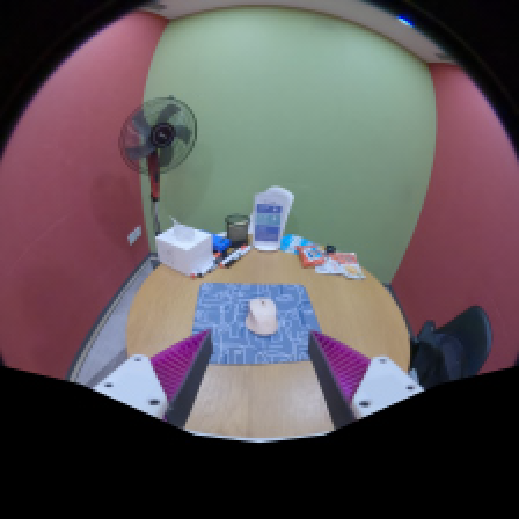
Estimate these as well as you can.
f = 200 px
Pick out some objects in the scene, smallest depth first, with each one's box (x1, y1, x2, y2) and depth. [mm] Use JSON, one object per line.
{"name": "white computer mouse", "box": [246, 299, 278, 336], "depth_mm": 425}
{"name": "blue patterned mat", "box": [192, 283, 320, 364], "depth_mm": 492}
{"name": "white tissue box", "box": [155, 227, 213, 276], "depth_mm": 542}
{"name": "orange snack packet", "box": [297, 246, 327, 266], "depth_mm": 693}
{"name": "black mesh pen holder", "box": [225, 213, 250, 248], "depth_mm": 697}
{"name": "black pedestal fan", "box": [118, 95, 197, 234], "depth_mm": 764}
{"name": "blue snack packet", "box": [280, 234, 315, 255], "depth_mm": 808}
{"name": "white wall socket", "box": [127, 227, 141, 246], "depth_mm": 1504}

